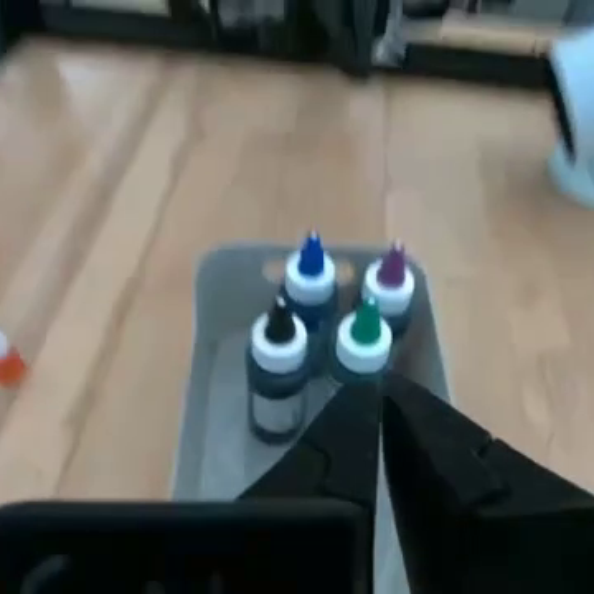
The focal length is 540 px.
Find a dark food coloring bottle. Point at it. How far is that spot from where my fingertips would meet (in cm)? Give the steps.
Where the fingertips would meet: at (378, 391), depth ≈ 10.9 cm
Dark food coloring bottle: at (278, 352), depth ≈ 25.7 cm
Forward = object depth - fingertip depth = 25.7 - 10.9 = 14.8 cm
Right of the fingertips ≈ -3.3 cm
Down from the fingertips ≈ 0.6 cm
Total distance = sqrt(forward^2 + right^2 + down^2) = sqrt(14.8^2 + (-3.3)^2 + 0.6^2) = 15.2 cm
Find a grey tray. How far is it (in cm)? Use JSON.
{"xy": [221, 459], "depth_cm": 32.0}
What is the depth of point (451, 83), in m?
0.628
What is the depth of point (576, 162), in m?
0.470
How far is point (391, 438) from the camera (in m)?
0.091
